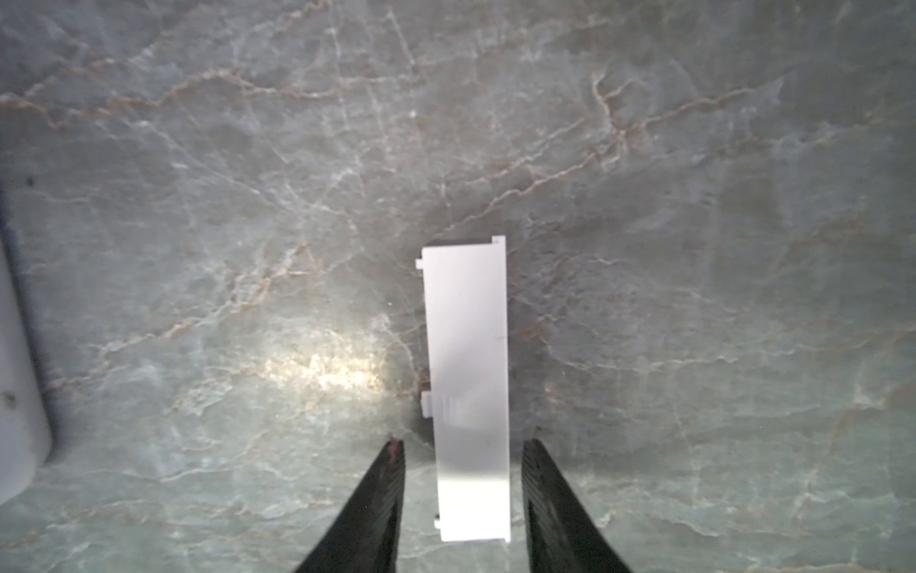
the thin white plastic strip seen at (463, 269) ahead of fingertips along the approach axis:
2 centimetres.
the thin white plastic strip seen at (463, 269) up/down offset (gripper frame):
Up by 5 centimetres.
